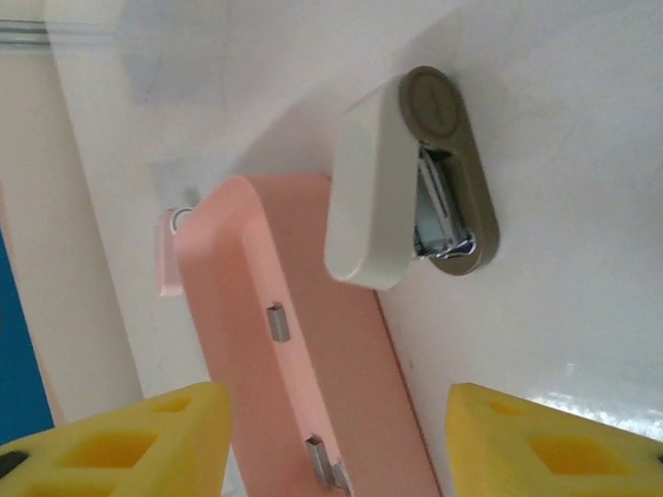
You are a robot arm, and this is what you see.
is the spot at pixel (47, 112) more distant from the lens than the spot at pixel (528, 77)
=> yep
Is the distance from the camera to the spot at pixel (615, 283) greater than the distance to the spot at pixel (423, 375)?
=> nope
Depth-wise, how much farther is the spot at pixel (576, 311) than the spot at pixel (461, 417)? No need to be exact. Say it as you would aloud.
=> five centimetres
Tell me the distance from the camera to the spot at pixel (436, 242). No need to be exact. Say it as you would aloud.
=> fifteen centimetres
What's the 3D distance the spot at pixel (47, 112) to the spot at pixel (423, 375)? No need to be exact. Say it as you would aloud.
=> eighty-six centimetres
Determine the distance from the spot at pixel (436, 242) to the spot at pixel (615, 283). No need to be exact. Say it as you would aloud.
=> five centimetres
